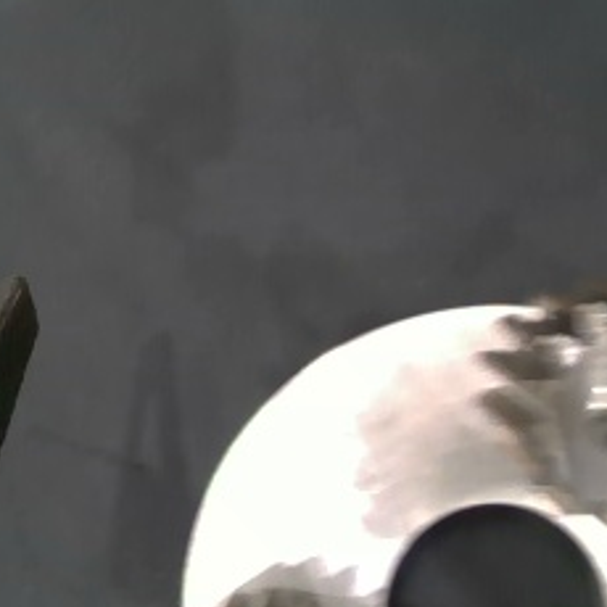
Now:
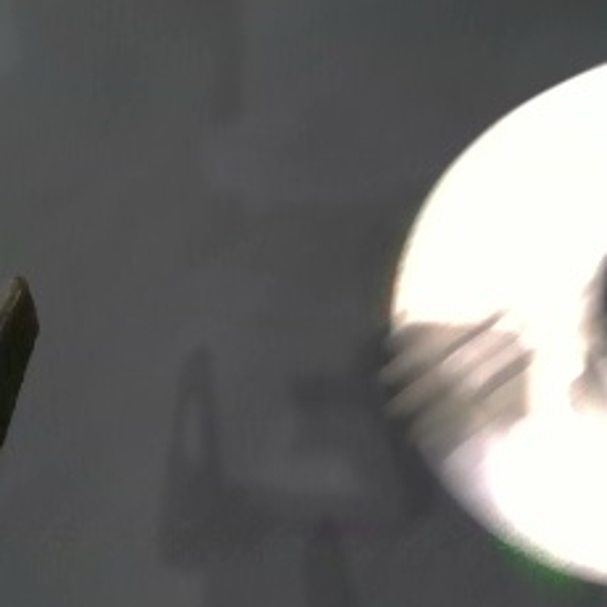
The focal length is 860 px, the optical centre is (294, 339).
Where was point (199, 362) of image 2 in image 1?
out of view
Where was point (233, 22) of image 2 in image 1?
out of view
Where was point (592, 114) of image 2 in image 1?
[394, 386]
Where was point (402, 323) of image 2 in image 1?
out of view
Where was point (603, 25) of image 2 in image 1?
[413, 255]
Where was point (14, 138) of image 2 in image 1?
out of view
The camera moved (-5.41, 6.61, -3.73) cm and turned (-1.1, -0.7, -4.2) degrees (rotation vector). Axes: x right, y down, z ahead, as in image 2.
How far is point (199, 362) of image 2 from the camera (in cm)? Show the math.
Same point in image 1: out of view, so can't triangulate
Depth by eye: about 24.4 cm
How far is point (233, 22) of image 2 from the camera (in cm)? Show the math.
Same point in image 1: out of view, so can't triangulate
Depth by eye: about 24.5 cm
